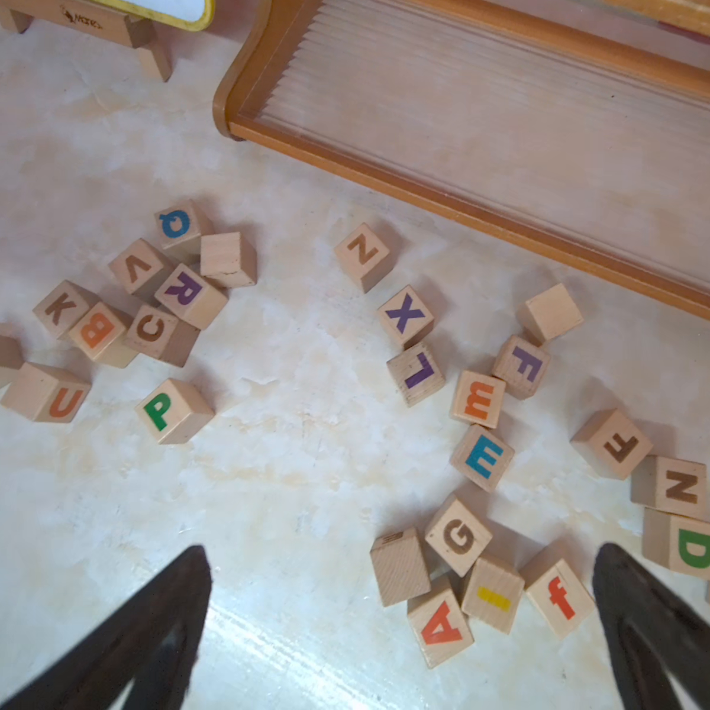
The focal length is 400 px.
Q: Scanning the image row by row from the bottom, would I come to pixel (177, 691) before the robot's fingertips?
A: Yes.
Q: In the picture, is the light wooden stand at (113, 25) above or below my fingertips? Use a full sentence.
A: In the picture, the light wooden stand at (113, 25) is above the fingertips.
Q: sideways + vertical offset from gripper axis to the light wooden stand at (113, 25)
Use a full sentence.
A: The sideways and vertical offset from the gripper's axis to the light wooden stand at (113, 25) is 0.229 metres left and 0.159 metres up.
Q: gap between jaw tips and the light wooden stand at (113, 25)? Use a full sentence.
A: Distance from the claw tips to the light wooden stand at (113, 25) is estimated at 0.427 metres.
